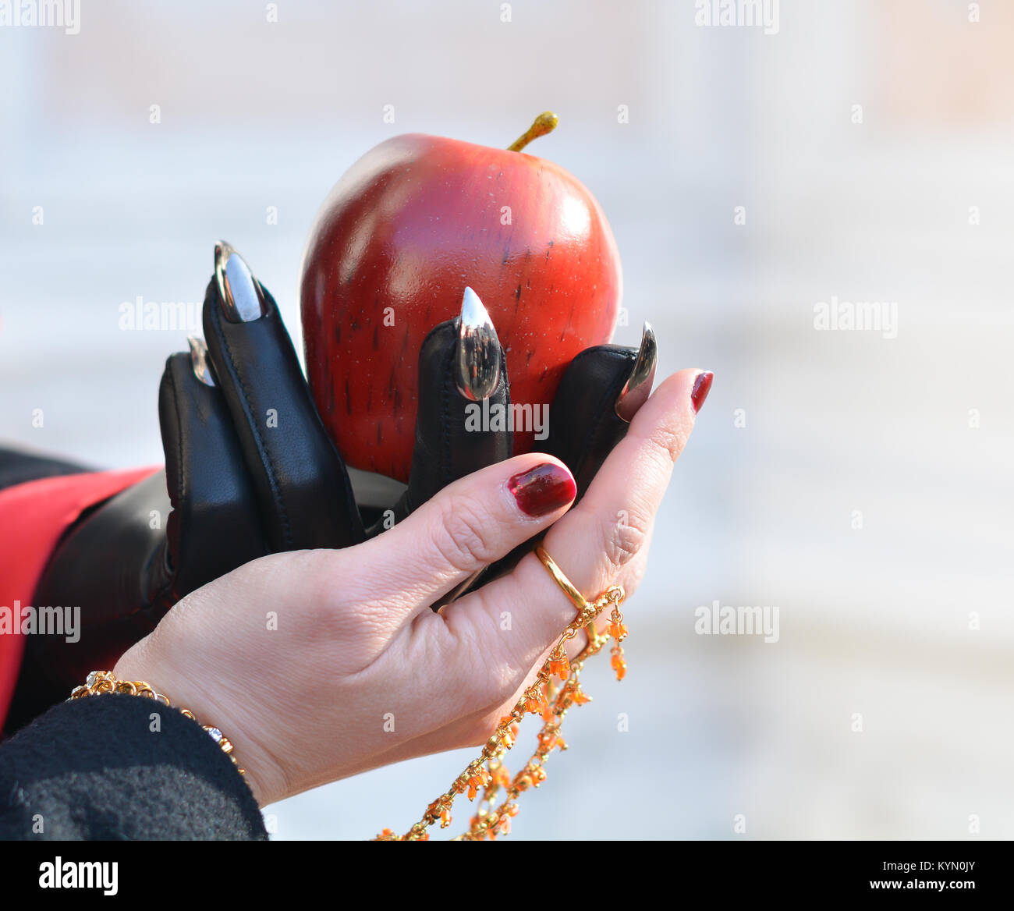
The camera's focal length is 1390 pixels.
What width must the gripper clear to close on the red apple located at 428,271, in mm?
Approx. 87 millimeters

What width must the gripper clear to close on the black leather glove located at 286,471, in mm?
Approx. 86 millimeters

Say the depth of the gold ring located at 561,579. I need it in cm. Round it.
Approx. 36 centimeters

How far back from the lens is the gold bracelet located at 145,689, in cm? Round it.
Approx. 34 centimeters

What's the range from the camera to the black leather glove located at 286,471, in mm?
Approx. 366 millimeters

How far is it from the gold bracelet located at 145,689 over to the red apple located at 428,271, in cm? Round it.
Approx. 13 centimeters

